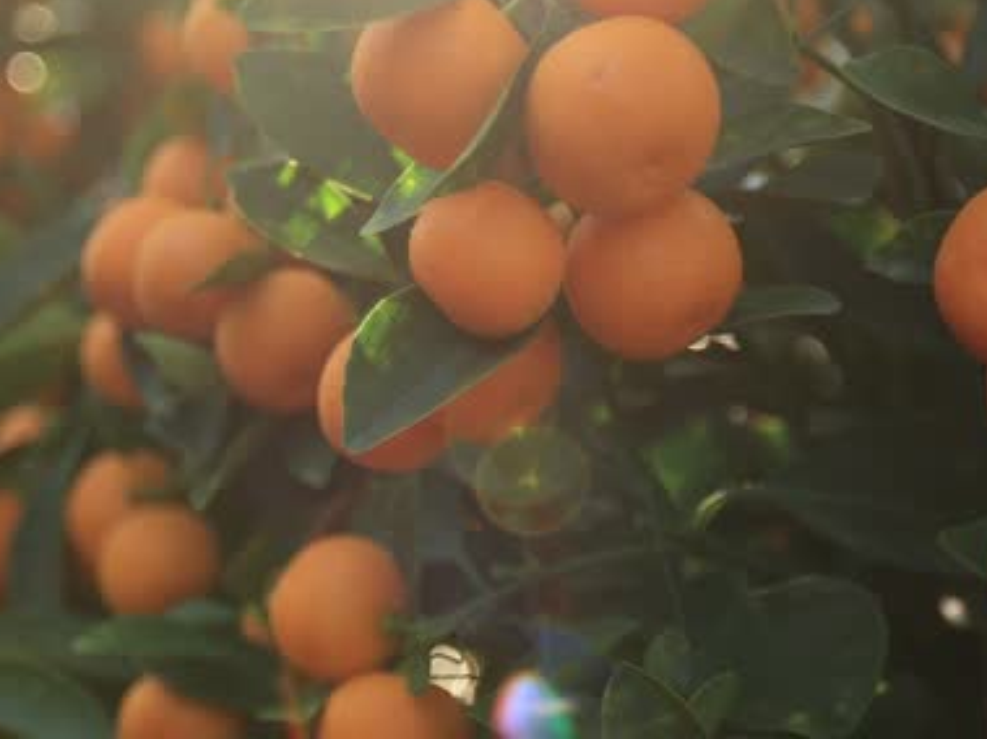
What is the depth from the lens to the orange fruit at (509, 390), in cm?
55.7
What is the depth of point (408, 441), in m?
0.574
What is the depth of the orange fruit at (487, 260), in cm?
50.3
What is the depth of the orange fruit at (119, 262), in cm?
75.0
